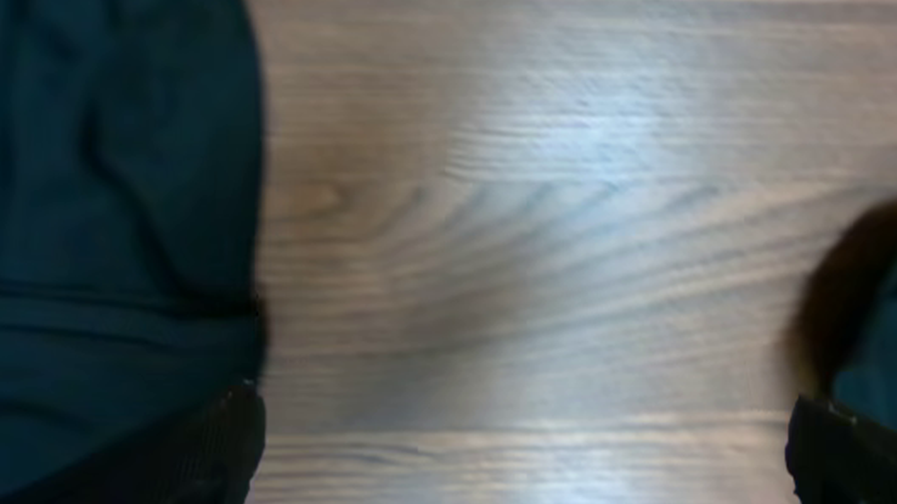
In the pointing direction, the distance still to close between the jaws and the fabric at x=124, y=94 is 0.16 metres.
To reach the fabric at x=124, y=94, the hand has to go left.
